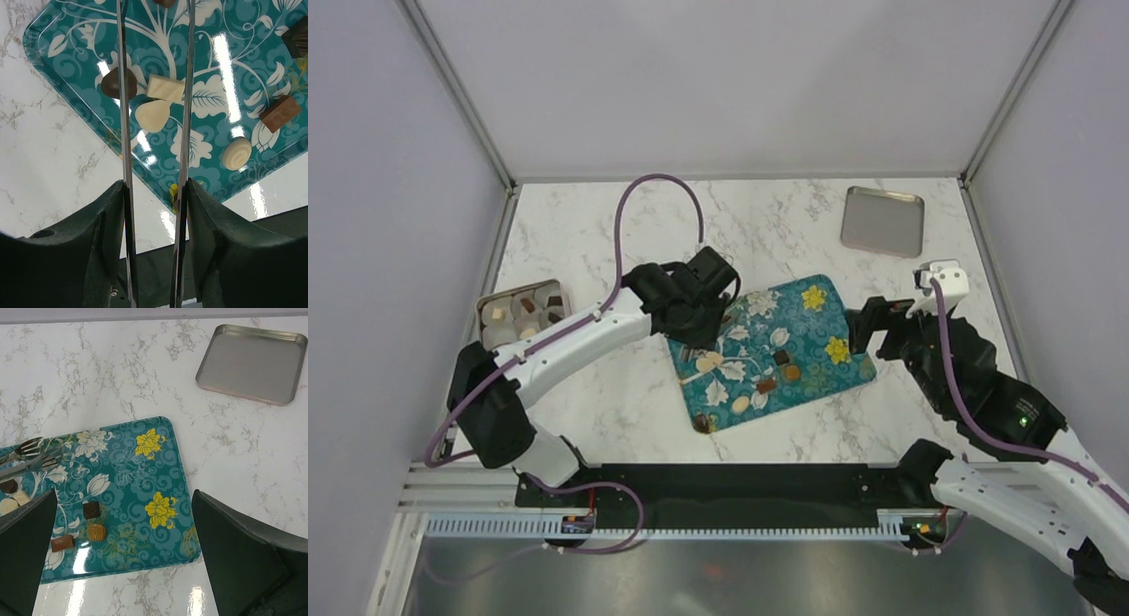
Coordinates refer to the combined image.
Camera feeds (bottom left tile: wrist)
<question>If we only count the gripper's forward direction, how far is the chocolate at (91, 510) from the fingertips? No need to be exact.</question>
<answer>Approximately 13 cm</answer>
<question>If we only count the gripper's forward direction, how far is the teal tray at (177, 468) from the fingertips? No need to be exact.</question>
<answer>Approximately 20 cm</answer>
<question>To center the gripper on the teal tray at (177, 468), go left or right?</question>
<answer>Right</answer>
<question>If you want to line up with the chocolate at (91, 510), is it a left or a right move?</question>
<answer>Left</answer>
